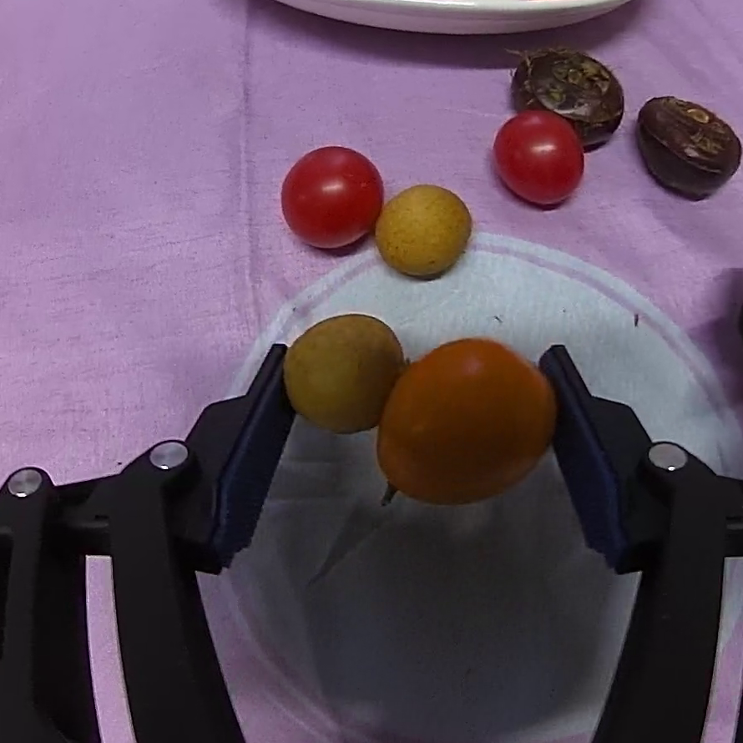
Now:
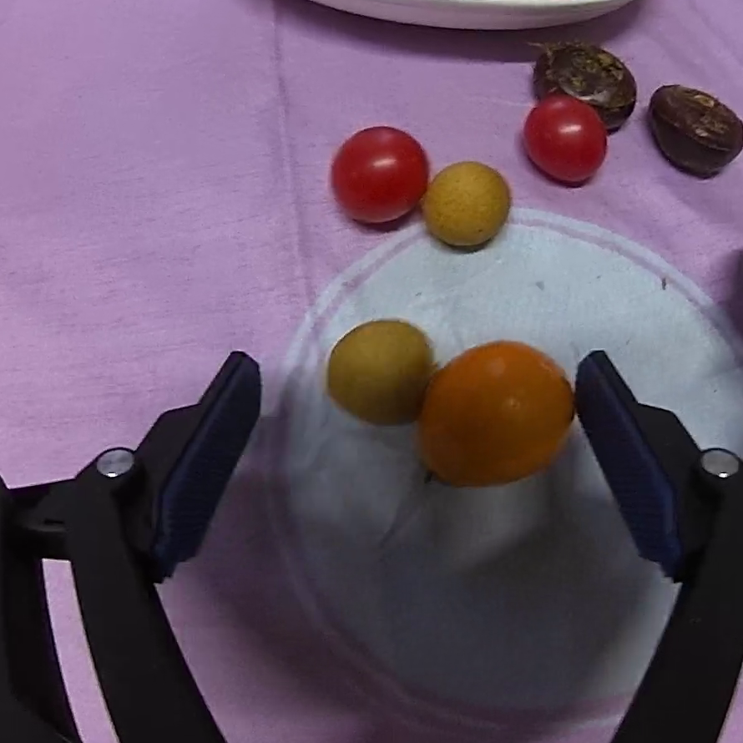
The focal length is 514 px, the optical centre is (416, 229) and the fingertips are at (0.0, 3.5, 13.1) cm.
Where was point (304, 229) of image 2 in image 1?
[256, 252]
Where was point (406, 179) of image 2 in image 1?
[357, 204]
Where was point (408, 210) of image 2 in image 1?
[362, 235]
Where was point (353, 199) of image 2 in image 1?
[303, 224]
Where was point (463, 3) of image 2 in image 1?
[437, 7]
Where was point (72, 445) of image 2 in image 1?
[32, 458]
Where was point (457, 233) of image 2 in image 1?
[407, 264]
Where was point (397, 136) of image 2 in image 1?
[351, 158]
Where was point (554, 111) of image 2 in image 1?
[528, 128]
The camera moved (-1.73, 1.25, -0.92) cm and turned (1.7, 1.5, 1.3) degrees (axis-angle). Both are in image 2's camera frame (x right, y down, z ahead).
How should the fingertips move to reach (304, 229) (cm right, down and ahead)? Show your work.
Same point in image 1: (256, 252)
Lens distortion: small
With the camera's turn undone = (256, 252) rotated by (-1.7, -1.5, -1.3) degrees = (242, 271)
Parallax in x = 242 − 304 = -62 px
Pixels from centre = 242 − 416 = -174 px
Depth = (focal length × move right − pixels from centre × move ahead) / parallax = (514 × (-1.73) − (-174) × (-0.92)) / (-62) = (-889.22 − 160.08) / (-62) = -1049.3 / (-62) = 16.9 cm
Right of the camera = (x − centre x) × depth / focal length = (304 − 416) × 16.9 / 514 = -3.7 cm
Down from the camera = (y − centre y) × depth / focal length = (229 − 229) × 16.9 / 514 = 0.0 cm
Offset = (right, down, depth) − fingertips = (-3.7, 0.0, 16.9) − (0.0, 3.5, 13.1) = (-3.7, -3.5, 3.8) cm
Between the fingers? no
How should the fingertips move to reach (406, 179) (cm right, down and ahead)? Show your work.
Same point in image 1: (357, 204)
Lens distortion: small
With the camera's turn undone = (357, 204) rotated by (-1.7, -1.5, -1.3) degrees = (343, 221)
Parallax in x = 343 − 406 = -63 px
Pixels from centre = 343 − 416 = -73 px
Depth = (focal length × move right − pixels from centre × move ahead) / parallax = (514 × (-1.73) − (-73) × (-0.92)) / (-63) = (-889.22 − 67.16) / (-63) = -956.38 / (-63) = 15.2 cm
Right of the camera = (x − centre x) × depth / focal length = (406 − 416) × 15.2 / 514 = -0.3 cm
Down from the camera = (y − centre y) × depth / focal length = (179 − 229) × 15.2 / 514 = -1.5 cm
Offset = (right, down, depth) − fingertips = (-0.3, -1.5, 15.2) − (0.0, 3.5, 13.1) = (-0.3, -5.0, 2.1) cm
Between the fingers? no
